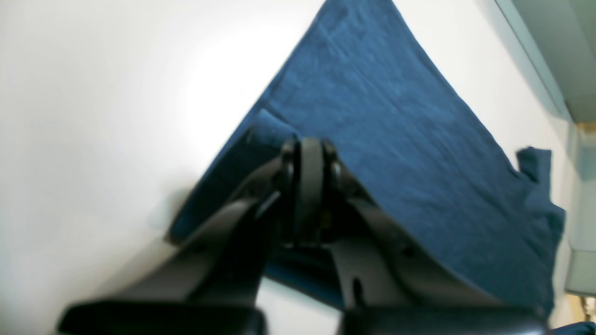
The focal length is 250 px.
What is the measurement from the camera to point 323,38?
266 millimetres

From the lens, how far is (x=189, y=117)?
19.9 cm

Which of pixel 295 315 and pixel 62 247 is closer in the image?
pixel 62 247

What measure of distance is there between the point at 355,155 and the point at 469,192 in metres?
0.211

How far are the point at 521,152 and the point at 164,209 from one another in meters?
0.577

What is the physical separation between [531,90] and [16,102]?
29.76 inches

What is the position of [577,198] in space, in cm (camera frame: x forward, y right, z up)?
(59.1, 65.5, -6.9)

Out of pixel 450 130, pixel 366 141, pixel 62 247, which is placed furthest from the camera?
pixel 450 130

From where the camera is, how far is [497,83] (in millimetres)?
447

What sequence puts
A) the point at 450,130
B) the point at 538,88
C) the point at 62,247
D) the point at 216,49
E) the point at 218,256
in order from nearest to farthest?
the point at 218,256 → the point at 62,247 → the point at 216,49 → the point at 450,130 → the point at 538,88

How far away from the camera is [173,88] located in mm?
196

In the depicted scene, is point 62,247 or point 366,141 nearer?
point 62,247

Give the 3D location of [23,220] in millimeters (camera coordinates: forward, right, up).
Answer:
(149, -168, -30)

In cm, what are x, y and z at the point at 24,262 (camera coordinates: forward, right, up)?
(14.7, -16.6, -5.5)

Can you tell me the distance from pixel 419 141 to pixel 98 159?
1.058 ft

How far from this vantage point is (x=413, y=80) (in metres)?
0.325

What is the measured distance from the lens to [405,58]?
1.059 ft

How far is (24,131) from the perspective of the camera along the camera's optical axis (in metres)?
0.152

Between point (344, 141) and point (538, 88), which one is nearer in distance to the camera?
point (344, 141)

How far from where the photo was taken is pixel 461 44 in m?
0.400

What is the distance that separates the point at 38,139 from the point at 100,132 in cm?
3.3

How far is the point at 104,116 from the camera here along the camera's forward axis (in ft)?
0.566

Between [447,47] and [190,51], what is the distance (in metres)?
0.366
